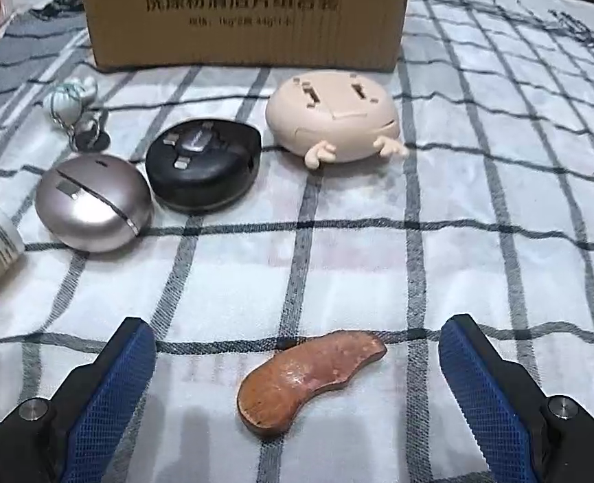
Checking pixel (592, 73) against pixel (109, 198), the one with less depth is pixel (109, 198).
As far as I can tell, pixel (582, 212) is 20.5 centimeters from the camera.
The camera is separated from pixel (338, 178) by 21.5 centimeters.
The picture puts pixel (250, 429) at a depth of 13.6 centimeters.
Measured from the camera, pixel (169, 42) is 27.1 centimeters away.
The z-distance from the camera to pixel (487, 77) is 30.0 centimeters.
A string stretched from pixel (592, 73) to pixel (250, 429) would measure 44.4 centimeters.
